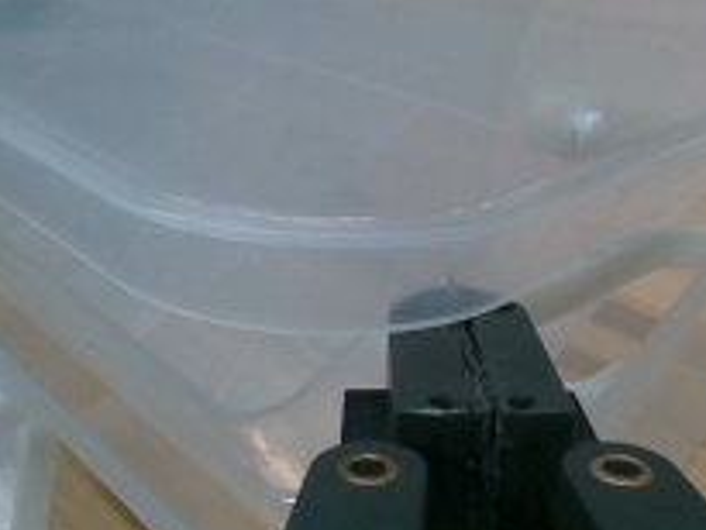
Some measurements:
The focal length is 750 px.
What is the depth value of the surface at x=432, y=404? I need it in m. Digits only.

0.083

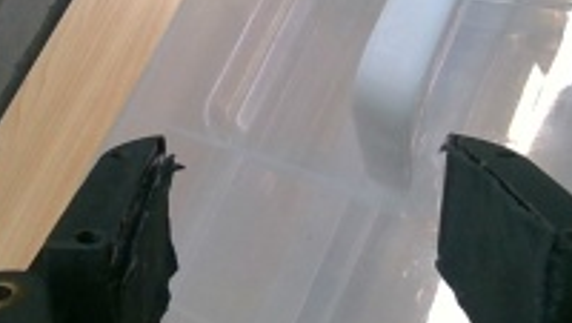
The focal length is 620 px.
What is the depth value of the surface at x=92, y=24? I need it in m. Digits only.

0.497

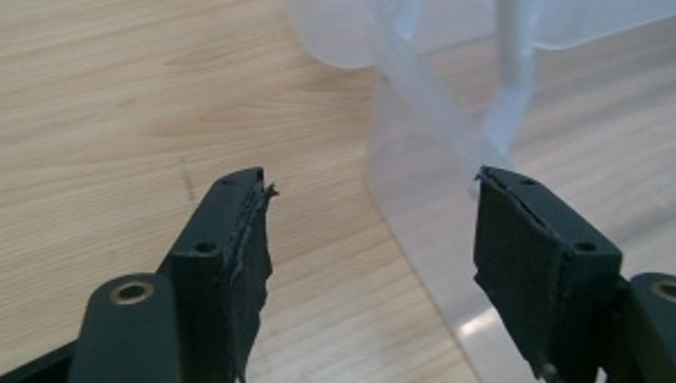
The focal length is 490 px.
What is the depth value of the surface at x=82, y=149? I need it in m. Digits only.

0.265

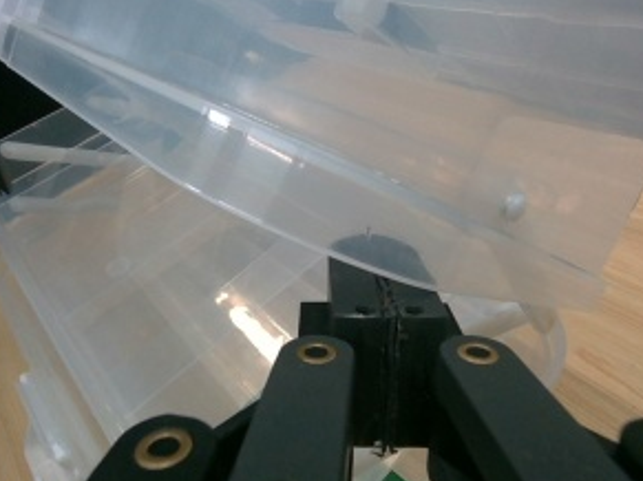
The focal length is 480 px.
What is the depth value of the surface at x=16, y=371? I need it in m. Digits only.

0.380

